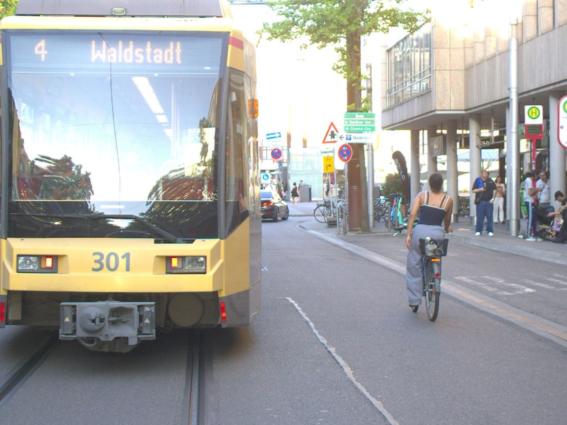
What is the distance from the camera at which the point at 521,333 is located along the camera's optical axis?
49.4 ft

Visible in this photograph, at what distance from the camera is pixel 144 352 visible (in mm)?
10474

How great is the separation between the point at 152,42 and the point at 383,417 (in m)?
3.97

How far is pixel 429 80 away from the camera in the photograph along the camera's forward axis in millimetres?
51695

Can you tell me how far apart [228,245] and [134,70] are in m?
1.71

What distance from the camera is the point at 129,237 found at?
10.8m

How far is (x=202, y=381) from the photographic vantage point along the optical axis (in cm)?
1094

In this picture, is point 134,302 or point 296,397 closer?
point 296,397

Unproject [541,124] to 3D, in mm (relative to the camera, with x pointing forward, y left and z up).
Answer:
(35502, -6730, 2281)

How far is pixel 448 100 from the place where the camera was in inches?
1800

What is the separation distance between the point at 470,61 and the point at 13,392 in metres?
36.9

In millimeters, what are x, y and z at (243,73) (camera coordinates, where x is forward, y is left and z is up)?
(11271, 328, 1149)

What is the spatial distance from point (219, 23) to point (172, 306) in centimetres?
242

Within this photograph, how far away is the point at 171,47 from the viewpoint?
11386mm

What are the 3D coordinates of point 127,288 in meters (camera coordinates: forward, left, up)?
(10.61, 1.23, -0.59)

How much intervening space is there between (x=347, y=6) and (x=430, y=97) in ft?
32.8

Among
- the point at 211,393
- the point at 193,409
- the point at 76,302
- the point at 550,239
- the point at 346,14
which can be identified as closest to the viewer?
the point at 193,409

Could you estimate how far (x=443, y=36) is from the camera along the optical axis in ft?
151

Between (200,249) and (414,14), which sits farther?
(414,14)

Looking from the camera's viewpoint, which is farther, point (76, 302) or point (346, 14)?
point (346, 14)

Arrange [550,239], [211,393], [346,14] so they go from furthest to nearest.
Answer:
[346,14]
[550,239]
[211,393]

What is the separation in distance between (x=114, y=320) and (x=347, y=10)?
30.9 metres

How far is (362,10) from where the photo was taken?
41938mm
